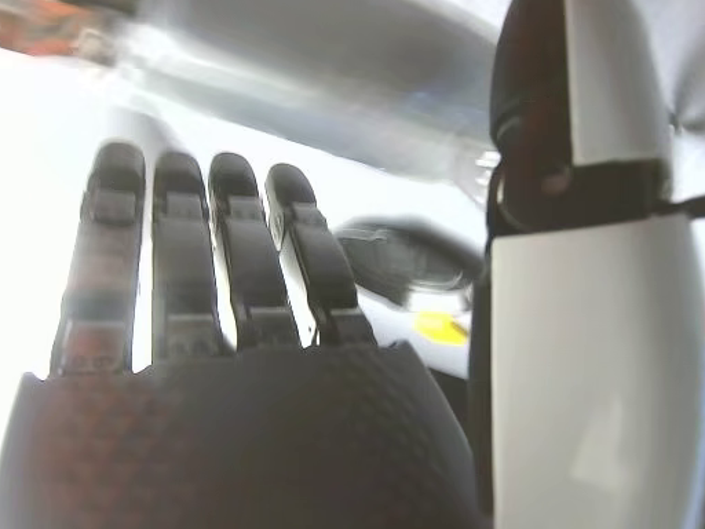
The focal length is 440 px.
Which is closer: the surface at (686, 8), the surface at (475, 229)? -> the surface at (686, 8)
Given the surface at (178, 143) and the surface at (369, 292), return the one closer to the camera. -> the surface at (178, 143)
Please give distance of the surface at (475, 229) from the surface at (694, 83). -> 16.3 cm
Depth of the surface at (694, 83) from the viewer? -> 16.4 cm
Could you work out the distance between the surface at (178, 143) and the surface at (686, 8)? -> 34.9 cm
